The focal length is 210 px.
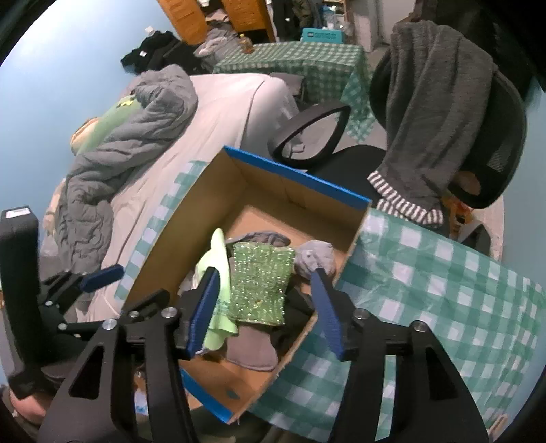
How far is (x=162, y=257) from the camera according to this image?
0.290m

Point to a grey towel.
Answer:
[437,112]

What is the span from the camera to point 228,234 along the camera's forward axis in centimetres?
36.7

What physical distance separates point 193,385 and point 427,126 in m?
0.683

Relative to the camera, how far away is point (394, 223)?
0.953ft

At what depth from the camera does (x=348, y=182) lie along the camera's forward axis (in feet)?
1.892

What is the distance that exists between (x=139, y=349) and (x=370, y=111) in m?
1.631

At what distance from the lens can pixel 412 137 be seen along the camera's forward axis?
1.400ft

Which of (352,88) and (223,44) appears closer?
(352,88)

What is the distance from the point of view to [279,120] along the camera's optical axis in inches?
40.69

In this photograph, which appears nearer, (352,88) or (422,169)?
(422,169)

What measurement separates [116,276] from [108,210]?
3.211 feet

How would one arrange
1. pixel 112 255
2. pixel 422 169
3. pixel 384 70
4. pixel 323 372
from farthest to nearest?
pixel 112 255 > pixel 422 169 > pixel 384 70 > pixel 323 372

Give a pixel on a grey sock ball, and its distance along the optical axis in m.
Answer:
(314, 256), 0.265 m

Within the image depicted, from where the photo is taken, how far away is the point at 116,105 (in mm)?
1027

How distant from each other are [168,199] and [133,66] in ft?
6.193

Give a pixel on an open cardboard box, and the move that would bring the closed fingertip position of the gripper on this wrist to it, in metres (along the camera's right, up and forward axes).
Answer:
(160,245), offset (-0.152, 0.000, 0.151)

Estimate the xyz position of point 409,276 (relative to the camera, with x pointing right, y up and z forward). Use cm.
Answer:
(22.0, -8.4, 25.5)

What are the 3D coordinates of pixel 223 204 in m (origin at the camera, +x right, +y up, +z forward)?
(-0.071, 0.028, 0.362)

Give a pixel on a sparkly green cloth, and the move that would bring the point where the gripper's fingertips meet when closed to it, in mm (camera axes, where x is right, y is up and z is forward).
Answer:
(261, 276), offset (-4, -33, 130)

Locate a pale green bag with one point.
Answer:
[218, 266]

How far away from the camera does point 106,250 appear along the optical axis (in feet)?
2.684

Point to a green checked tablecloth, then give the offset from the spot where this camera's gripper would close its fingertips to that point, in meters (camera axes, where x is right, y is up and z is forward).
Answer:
[427, 279], offset (0.249, -0.054, 0.114)
